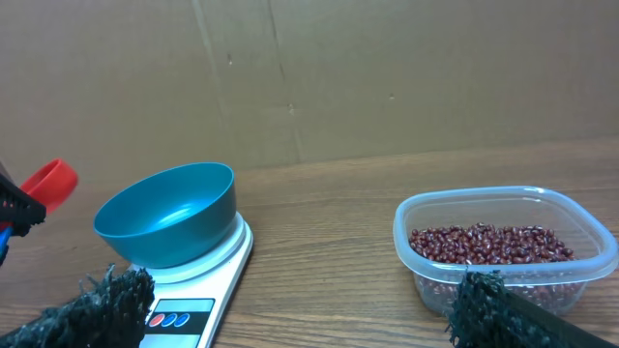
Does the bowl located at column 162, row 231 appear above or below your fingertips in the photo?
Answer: above
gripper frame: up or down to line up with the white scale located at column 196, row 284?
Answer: down
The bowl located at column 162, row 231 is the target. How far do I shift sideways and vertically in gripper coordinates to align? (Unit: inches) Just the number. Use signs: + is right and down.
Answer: -5.7, 4.4
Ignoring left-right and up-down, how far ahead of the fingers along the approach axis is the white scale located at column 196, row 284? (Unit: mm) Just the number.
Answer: 189
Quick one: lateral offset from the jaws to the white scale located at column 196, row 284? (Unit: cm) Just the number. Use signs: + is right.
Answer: -12.3
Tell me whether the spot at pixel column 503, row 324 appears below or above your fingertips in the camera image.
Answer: below
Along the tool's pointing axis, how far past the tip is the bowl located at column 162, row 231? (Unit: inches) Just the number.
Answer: 7.3
